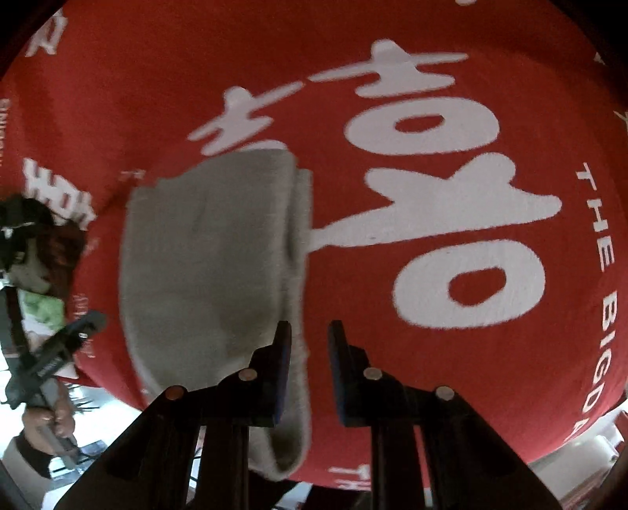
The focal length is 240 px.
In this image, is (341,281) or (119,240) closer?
(341,281)

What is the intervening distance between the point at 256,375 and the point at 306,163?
215 millimetres

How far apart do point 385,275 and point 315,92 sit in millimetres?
219

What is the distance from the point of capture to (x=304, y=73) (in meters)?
0.206

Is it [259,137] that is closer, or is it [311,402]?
[311,402]

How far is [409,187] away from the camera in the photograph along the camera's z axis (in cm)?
19.4

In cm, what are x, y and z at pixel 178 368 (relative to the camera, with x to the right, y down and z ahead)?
(-12.6, 10.0, 19.6)

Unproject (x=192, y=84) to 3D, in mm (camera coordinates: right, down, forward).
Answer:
(-128, -200, 187)

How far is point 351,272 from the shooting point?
0.202 metres

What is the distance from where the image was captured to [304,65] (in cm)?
19.3

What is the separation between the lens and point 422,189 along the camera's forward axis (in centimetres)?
18.9

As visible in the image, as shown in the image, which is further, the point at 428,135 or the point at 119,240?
the point at 119,240

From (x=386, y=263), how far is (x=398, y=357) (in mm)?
79

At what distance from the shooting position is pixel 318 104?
0.232 m

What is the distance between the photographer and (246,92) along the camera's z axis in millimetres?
223

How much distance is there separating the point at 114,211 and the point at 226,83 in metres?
0.379

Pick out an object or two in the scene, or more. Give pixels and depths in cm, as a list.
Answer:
- red cloth (451, 196): 17.7 cm

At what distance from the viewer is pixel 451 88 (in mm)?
180
